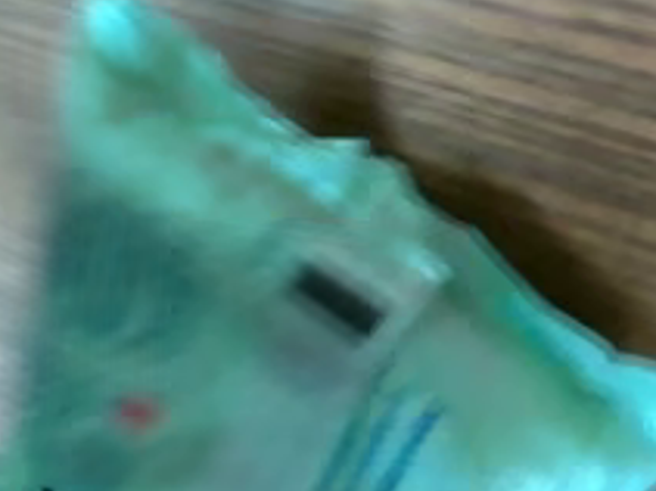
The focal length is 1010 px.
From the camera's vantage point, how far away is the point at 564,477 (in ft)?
0.371

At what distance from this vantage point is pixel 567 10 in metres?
0.117

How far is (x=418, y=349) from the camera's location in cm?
11.5

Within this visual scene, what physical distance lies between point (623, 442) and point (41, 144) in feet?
0.340

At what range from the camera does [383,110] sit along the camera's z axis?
0.132 m

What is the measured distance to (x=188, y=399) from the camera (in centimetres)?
12.6

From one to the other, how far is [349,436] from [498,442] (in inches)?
0.66

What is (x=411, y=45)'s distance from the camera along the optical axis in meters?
0.128

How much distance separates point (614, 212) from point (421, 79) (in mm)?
28

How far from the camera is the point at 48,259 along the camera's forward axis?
0.420 ft

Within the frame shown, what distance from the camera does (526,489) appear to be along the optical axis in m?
0.114

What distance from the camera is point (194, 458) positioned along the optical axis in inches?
5.04

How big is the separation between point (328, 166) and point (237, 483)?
41 millimetres

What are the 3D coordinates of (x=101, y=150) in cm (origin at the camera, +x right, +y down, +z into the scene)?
(-2.8, -1.2, 12.1)

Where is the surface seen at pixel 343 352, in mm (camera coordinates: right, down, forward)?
(1, 12, 118)

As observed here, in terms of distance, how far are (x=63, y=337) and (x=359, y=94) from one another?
0.050m

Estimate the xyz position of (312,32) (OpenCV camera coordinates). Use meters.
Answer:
(-0.002, -0.028, 0.135)

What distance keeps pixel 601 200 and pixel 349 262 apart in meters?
0.030
